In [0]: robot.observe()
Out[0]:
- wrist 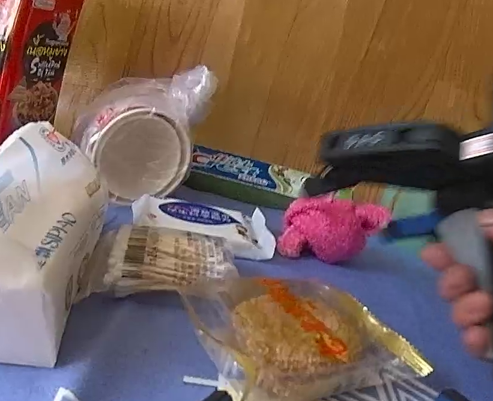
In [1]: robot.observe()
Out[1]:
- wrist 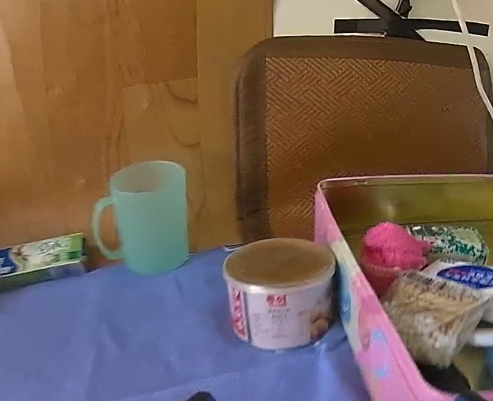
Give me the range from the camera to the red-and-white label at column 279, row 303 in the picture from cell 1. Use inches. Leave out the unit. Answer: 12.4
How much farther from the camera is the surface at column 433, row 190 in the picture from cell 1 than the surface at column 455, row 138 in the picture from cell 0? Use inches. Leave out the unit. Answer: 10.6
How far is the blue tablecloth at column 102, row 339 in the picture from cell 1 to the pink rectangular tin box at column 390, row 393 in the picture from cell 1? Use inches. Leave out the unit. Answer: 10.1
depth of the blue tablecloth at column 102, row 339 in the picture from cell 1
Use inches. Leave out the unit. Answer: 14.5
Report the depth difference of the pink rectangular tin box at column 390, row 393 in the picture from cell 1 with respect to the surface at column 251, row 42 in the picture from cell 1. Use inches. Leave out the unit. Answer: -12.0
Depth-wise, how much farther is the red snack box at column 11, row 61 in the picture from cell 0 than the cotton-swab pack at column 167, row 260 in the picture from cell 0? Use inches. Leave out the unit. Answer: 4.0
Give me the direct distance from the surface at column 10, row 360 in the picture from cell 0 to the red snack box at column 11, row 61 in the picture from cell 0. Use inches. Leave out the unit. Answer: 11.4
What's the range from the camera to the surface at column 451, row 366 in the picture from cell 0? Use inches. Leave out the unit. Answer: 10.0
